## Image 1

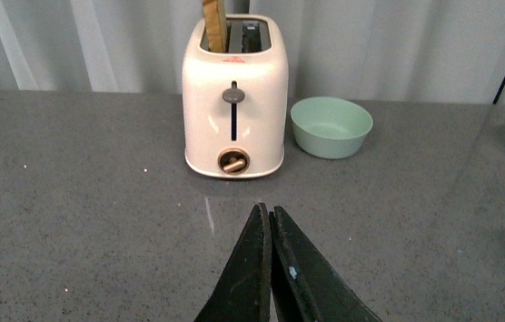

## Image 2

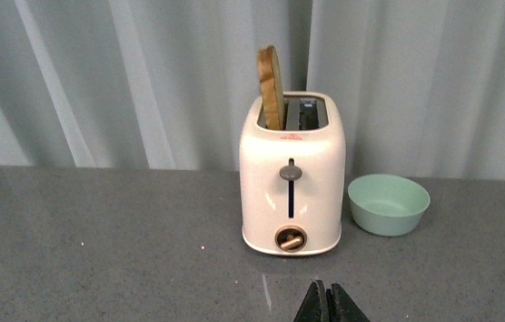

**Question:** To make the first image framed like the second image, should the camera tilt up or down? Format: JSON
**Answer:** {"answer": "up"}

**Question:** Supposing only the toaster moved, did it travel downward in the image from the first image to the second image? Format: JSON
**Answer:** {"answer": "yes"}

